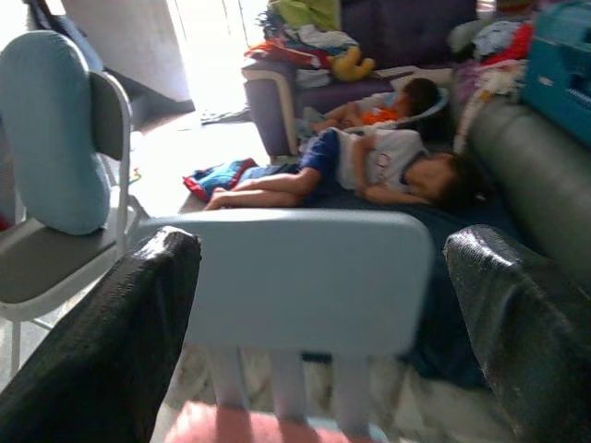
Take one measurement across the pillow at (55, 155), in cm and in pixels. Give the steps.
Real span ≈ 45.7 cm
Opposite edges: (32, 32), (70, 234)
Apparent span = √((70 - 32)² + (234 - 32)²) = 206 px
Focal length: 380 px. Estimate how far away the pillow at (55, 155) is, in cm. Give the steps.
Depth = focal length · real span / apparent span = 380 · 45.7 / 206 = 84.3 cm
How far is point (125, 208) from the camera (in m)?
0.831
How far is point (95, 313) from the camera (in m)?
0.063
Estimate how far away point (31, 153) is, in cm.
86.7
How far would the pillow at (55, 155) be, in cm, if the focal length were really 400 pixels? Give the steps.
Depth = focal length · real span / apparent span = 400 · 45.7 / 206 = 88.7 cm
